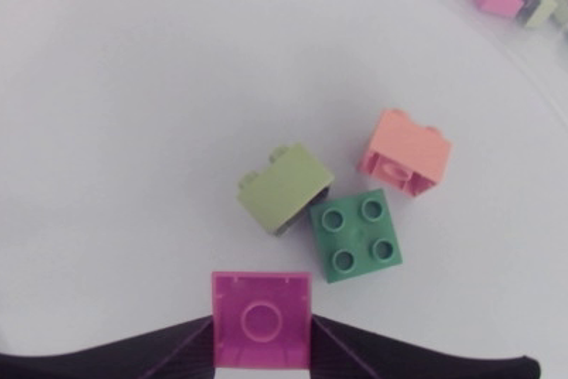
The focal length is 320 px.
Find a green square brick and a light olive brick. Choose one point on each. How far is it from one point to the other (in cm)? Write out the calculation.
Green square brick: pixel (353, 235), depth: about 12.1 cm
Light olive brick: pixel (284, 184), depth: about 11.3 cm
Difference in the image plane: about 3.3 cm
Depth difference = 12.1 - 11.3 = 0.8 cm
Distance = sqrt(difference in the image plane^2 + depth difference^2) = sqrt(3.3^2 + 0.8^2) = 3.4 cm
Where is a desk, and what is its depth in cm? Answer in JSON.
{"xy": [109, 142], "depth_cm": 15.8}
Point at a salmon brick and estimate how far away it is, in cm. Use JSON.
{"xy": [406, 150], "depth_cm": 10.9}
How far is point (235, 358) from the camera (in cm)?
9.7
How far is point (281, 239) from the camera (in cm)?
14.3
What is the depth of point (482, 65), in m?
0.14
